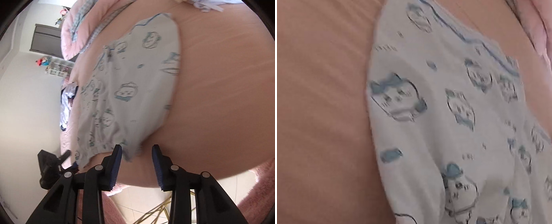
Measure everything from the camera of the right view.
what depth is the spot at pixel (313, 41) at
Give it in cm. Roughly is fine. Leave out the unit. 15
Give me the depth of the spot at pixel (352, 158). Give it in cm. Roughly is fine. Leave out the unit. 14
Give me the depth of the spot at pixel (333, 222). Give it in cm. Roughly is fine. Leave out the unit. 11
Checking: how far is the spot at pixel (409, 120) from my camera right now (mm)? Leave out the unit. 174
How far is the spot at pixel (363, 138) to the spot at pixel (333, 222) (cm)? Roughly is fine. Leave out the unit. 6
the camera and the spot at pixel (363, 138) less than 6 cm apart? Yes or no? No.
